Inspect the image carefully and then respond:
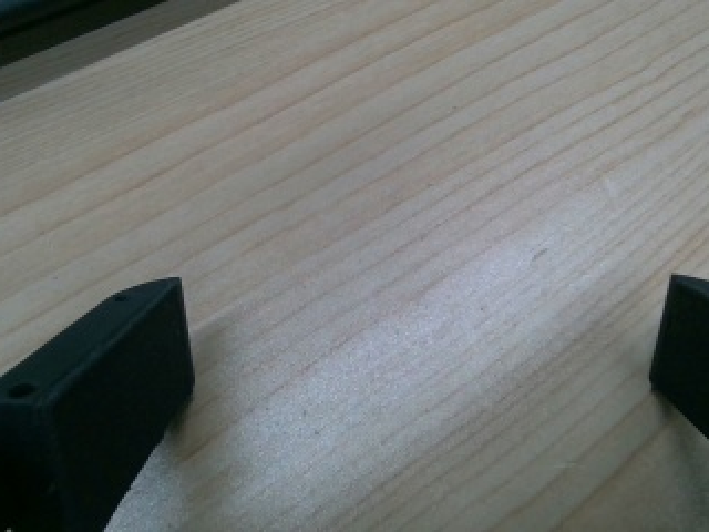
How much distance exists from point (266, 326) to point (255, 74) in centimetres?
8.1

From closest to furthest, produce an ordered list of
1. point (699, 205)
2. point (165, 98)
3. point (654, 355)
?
point (654, 355) → point (699, 205) → point (165, 98)

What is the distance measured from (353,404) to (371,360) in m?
0.01

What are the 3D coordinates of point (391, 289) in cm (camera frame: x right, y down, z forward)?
(0.9, 0.5, 11.4)

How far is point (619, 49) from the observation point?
148 millimetres

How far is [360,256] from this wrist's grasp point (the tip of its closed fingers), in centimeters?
1.6

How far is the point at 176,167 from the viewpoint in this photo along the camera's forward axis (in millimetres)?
131

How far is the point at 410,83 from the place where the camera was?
5.63 inches

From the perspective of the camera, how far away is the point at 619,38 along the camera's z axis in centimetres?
15.0

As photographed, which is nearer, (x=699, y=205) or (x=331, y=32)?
(x=699, y=205)

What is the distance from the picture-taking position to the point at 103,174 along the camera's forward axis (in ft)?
0.43

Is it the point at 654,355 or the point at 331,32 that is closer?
the point at 654,355

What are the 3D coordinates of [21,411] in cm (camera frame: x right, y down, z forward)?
(-3.8, 1.6, 5.5)

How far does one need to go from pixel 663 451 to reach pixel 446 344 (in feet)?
0.16

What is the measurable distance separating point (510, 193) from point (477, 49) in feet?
0.18

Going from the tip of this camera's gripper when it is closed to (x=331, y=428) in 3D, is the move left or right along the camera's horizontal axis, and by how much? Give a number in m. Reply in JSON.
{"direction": "left", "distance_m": 0.018}

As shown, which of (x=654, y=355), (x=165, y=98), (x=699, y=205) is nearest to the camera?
(x=654, y=355)

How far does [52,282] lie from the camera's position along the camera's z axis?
117mm

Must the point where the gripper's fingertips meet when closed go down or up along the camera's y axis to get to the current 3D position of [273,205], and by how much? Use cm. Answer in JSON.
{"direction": "up", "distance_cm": 2.3}

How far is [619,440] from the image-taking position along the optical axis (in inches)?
3.82

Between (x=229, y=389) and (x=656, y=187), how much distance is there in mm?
119

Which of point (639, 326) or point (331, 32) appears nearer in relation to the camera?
point (639, 326)

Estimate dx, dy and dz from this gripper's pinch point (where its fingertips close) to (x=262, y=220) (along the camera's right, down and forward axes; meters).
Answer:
(-0.036, -0.019, 0.010)

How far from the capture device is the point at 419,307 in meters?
0.11

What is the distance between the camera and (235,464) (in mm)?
97

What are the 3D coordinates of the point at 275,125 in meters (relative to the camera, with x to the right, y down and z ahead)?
(-0.022, -0.040, 0.137)

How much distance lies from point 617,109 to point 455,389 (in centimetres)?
9.6
